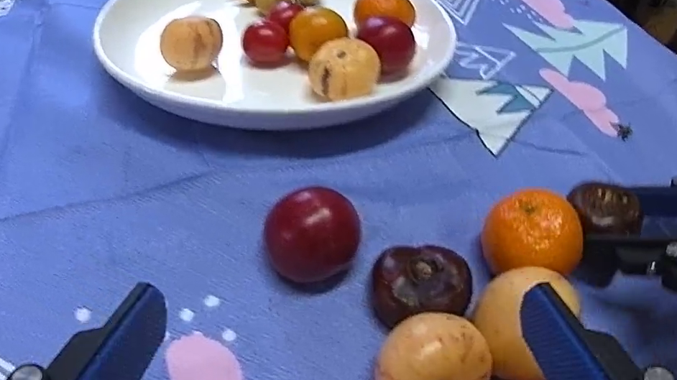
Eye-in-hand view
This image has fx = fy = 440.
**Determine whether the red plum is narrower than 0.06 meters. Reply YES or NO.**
YES

